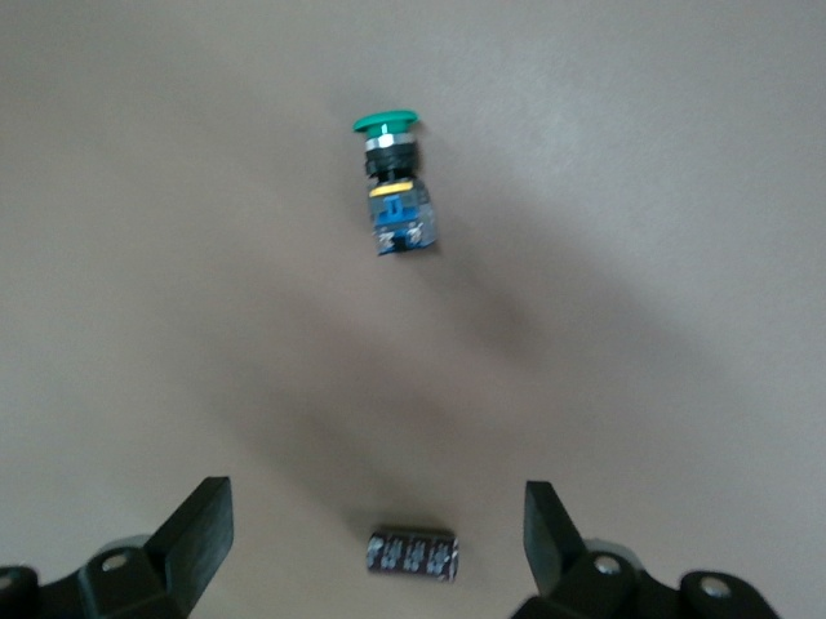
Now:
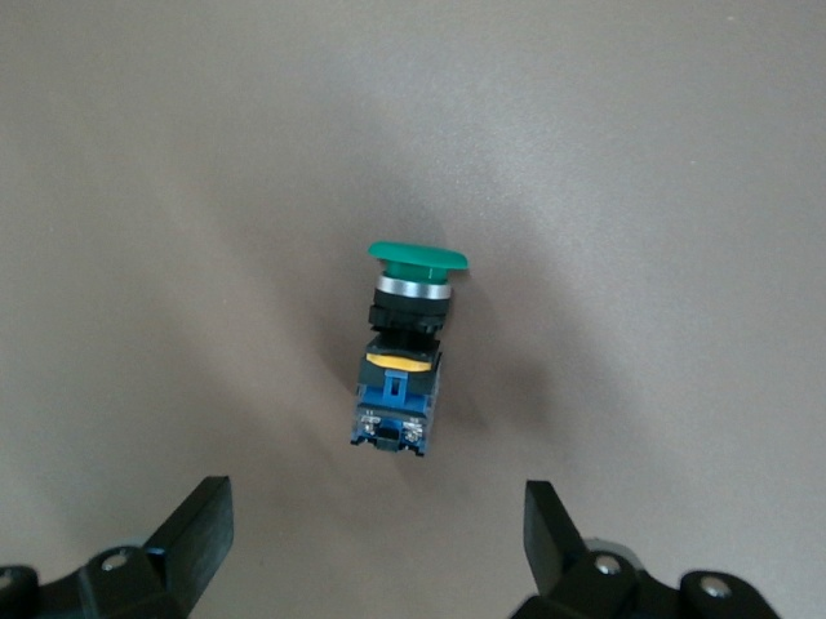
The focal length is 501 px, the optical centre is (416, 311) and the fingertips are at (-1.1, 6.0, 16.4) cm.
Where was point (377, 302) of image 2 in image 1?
[368, 159]
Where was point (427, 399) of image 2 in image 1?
[417, 208]
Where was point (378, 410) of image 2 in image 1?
[388, 226]
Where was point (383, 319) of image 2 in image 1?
[374, 167]
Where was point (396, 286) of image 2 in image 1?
[375, 143]
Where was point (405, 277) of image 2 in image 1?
[379, 135]
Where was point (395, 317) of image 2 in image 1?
[380, 163]
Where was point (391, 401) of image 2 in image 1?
[394, 218]
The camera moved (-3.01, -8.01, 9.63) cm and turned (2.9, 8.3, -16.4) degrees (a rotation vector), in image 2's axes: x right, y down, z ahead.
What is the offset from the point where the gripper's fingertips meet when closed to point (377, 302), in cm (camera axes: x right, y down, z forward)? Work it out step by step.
Same point in image 1: (368, 159)
Lens distortion: small
With the camera's turn undone = (368, 159) rotated by (-2.9, -8.3, 16.4) degrees = (337, 166)
Parallax in y = 166 - 302 = -136 px
Pixels from centre = 166 - 311 = -145 px
Depth = (focal length * move down - pixels from centre * move ahead) / parallax = (501 * (-8.01) - (-145) * 9.63) / (-136) = (-4013.01 - (-1396.35)) / (-136) = -2616.66 / (-136) = 19.2 cm
Right of the camera = (x - centre x) * depth / focal length = (377 - 416) * 19.2 / 501 = -1.5 cm
Down from the camera = (y - centre y) * depth / focal length = (302 - 311) * 19.2 / 501 = -0.3 cm
Offset = (right, down, depth) - fingertips = (-1.5, -0.3, 19.2) - (-1.1, 6.0, 16.4) = (-0.4, -6.3, 2.8) cm
Between the fingers? no
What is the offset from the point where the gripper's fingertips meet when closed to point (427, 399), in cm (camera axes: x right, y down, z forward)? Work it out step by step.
Same point in image 1: (417, 208)
Lens distortion: small
With the camera's turn undone = (417, 208) rotated by (-2.9, -8.3, 16.4) degrees = (371, 227)
Parallax in y = 227 - 399 = -172 px
Pixels from centre = 227 - 311 = -84 px
Depth = (focal length * move down - pixels from centre * move ahead) / parallax = (501 * (-8.01) - (-84) * 9.63) / (-172) = (-4013.01 - (-808.92)) / (-172) = -3204.09 / (-172) = 18.6 cm
Right of the camera = (x - centre x) * depth / focal length = (427 - 416) * 18.6 / 501 = 0.4 cm
Down from the camera = (y - centre y) * depth / focal length = (399 - 311) * 18.6 / 501 = 3.3 cm
Offset = (right, down, depth) - fingertips = (0.4, 3.3, 18.6) - (-1.1, 6.0, 16.4) = (1.5, -2.7, 2.2) cm
Between the fingers? no
